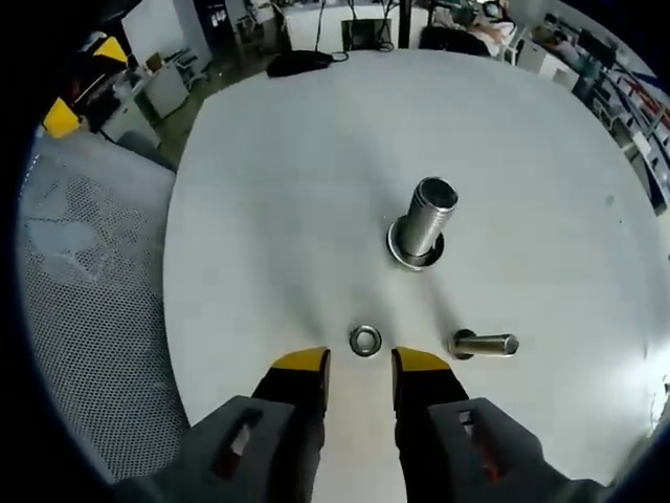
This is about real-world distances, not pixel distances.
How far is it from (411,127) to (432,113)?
0.045 m

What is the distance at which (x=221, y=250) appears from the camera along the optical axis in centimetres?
15.4

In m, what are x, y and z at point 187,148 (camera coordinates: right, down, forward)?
(-0.225, -0.141, 0.215)

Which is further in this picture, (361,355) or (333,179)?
(333,179)

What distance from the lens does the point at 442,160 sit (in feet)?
0.581

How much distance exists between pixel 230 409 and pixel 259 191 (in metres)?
0.164

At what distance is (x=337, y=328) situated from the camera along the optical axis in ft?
0.430

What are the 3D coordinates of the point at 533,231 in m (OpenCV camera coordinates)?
(0.161, -0.018, 0.149)

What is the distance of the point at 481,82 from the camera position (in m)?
0.254

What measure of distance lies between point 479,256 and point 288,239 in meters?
0.140

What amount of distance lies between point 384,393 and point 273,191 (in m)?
0.171

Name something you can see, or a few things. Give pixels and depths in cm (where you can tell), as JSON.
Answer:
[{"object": "mesh chair", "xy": [73, 241]}, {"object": "thick threaded stud", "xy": [422, 222], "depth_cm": 9.8}, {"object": "thinner bolt", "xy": [485, 344], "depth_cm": 8.1}, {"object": "small metal washer", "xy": [364, 340], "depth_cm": 12.8}, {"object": "white round table", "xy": [262, 189], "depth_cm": 17.3}]

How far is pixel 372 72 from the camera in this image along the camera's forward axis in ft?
0.825

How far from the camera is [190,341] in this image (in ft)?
0.419

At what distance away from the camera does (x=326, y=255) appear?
0.488 feet

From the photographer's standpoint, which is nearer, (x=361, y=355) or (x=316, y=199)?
(x=361, y=355)

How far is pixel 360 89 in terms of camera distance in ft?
0.750

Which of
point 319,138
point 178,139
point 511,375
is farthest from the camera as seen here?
point 178,139
